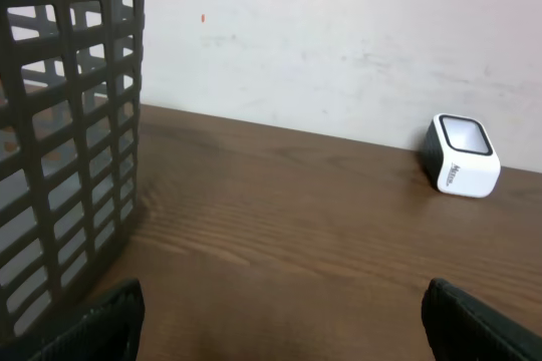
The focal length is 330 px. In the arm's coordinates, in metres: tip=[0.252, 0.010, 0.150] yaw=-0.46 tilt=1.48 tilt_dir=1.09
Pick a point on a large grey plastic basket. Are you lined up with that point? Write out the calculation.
Large grey plastic basket: pixel (47, 150)
Where the gripper would land, going straight down: below the image
Gap right in the image ~ -0.119 m
Gap up in the image ~ 0.085 m
Image right, in the arm's axes = (cos(yaw), sin(yaw)) = (cos(-0.46), sin(-0.46)) = (0.896, -0.444)
Image up, in the arm's axes = (-sin(yaw), cos(yaw)) = (0.444, 0.896)
Move = gap right * image right + gap up * image up = -0.119 * (0.896, -0.444) + 0.085 * (0.444, 0.896) = (-0.069, 0.129) m
New position = tip + move = (0.252, 0.010) + (-0.069, 0.129) = (0.183, 0.139) m
Length of the move = sqrt((-0.069)**2 + 0.129**2) = 0.146 m
Lined up (within 0.02 m)? 0.146 >= 0.02, so no
